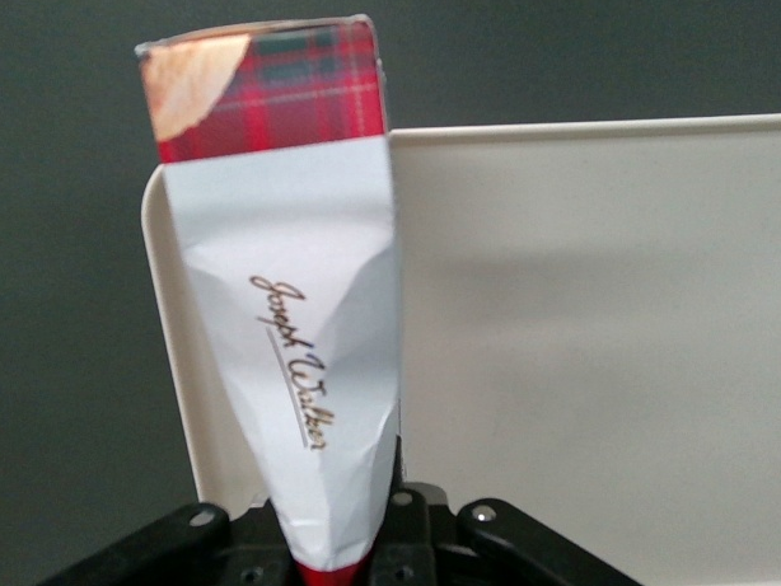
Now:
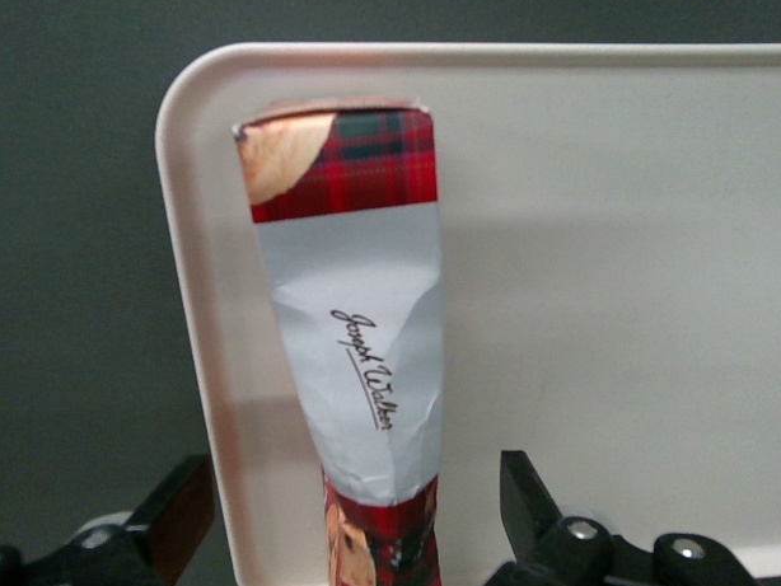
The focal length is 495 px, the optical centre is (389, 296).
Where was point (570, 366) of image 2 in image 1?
[512, 401]
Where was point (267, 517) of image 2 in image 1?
hidden
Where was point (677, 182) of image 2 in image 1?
[591, 240]
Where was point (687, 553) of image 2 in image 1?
on the gripper
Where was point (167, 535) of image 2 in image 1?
on the gripper
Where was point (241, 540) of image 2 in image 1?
hidden
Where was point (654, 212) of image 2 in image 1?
[574, 266]
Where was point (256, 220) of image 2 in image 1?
moved
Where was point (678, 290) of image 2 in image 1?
[604, 332]
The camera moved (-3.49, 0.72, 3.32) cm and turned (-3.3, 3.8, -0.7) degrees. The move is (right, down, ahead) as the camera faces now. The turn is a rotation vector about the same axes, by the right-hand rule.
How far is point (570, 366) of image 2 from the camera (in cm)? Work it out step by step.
Match in image 1: (512, 401)
Lens distortion: small
Corrected for the turn = (512, 401) rotated by (3.3, -3.8, 0.7) degrees = (475, 372)
Disparity in x = 475 - 570 = -95 px
Pixels from centre = 475 - 389 = 86 px
Depth = (focal length × move right - pixels from centre × move ahead) / disparity = (495 × (-3.49) - 86 × 3.32) / (-95) = (-1727.55 - 285.52) / (-95) = -2013.07 / (-95) = 21.2 cm
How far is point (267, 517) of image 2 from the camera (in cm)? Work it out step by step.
Match in image 1: hidden, so can't triangulate
Estimated depth ≈ 22.8 cm
